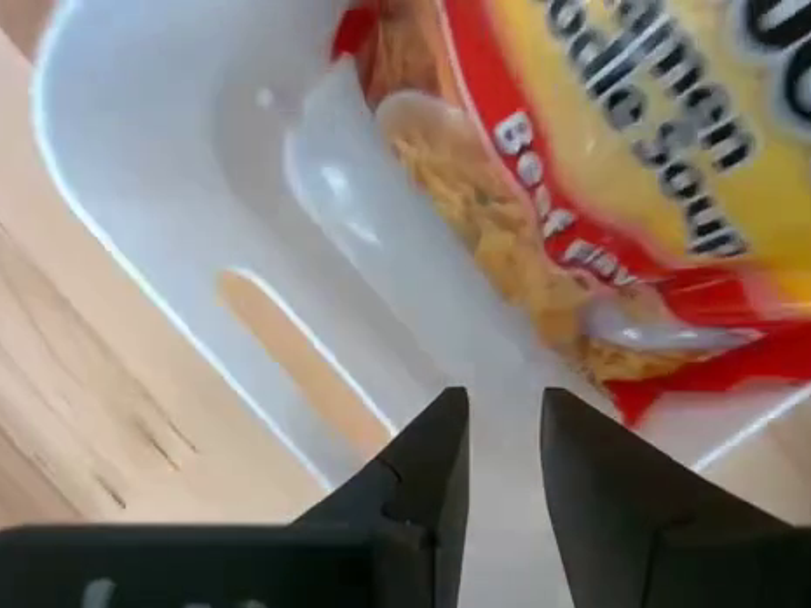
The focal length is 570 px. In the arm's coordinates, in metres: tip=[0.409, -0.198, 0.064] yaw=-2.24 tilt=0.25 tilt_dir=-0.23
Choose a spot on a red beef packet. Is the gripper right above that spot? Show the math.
Red beef packet: at (726, 192)
Spot straight below the gripper: (510, 348)
Gap right in the image ~ 0.033 m
Gap up in the image ~ 0.040 m
Image right, in the arm's axes = (cos(yaw), sin(yaw)) = (cos(-2.24), sin(-2.24)) = (-0.620, -0.784)
Image up, in the arm's axes = (-sin(yaw), cos(yaw)) = (0.784, -0.620)
Move = gap right * image right + gap up * image up = 0.033 * (-0.620, -0.784) + 0.040 * (0.784, -0.620) = (0.011, -0.051) m
New position = tip + move = (0.409, -0.198) + (0.011, -0.051) = (0.420, -0.249) m
Length of the move = sqrt(0.011**2 + (-0.051)**2) = 0.052 m
Lined up (within 0.02 m)? 0.052 >= 0.02, so no
